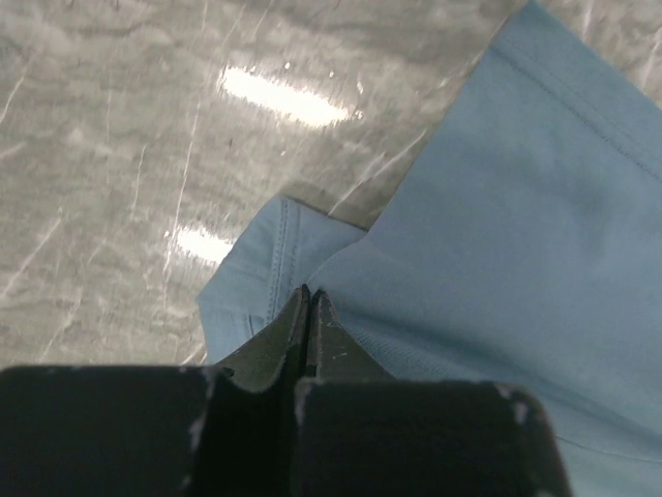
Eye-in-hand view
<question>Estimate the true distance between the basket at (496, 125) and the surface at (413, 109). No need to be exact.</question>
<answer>I'd need a view that shows the basket, and this one doesn't.</answer>
<question>Where in the image do you see the cloth, and how far from the camera (in metres)?</question>
<answer>(497, 238), 0.21 metres</answer>
